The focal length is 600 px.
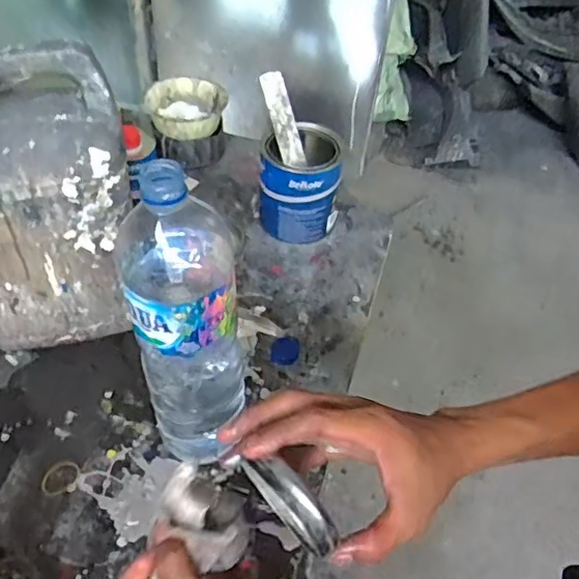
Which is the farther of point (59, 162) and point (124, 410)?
point (124, 410)

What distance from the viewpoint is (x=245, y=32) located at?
180.1 centimetres

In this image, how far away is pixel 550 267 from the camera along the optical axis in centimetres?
240.1

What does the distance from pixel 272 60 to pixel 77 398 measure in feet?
4.832

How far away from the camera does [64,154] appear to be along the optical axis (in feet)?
1.678

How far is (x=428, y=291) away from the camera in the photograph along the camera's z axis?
7.228 feet

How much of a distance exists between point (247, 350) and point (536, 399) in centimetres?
35.4

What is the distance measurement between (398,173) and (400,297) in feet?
2.172

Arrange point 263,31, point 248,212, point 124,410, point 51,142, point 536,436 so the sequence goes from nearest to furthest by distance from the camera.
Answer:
1. point 536,436
2. point 51,142
3. point 124,410
4. point 248,212
5. point 263,31

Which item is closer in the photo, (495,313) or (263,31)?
(263,31)

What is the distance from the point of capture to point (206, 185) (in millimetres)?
879

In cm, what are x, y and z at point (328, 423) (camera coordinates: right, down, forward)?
(2.3, 7.8, 35.2)

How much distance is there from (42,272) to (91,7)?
1.884 metres

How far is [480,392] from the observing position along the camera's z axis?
2.154 meters

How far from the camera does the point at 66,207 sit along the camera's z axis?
0.543 meters

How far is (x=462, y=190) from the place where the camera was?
254.8 cm

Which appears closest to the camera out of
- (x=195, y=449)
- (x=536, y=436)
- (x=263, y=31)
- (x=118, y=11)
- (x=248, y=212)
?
(x=536, y=436)

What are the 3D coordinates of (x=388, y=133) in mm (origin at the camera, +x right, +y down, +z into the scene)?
(447, -703, 2671)

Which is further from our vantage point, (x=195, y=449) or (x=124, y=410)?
(x=124, y=410)

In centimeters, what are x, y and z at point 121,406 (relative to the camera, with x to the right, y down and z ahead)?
(-17.8, 12.4, 64.2)

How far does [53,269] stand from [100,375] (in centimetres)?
14.5

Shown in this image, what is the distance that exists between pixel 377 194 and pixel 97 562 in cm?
214.8

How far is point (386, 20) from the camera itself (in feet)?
5.679
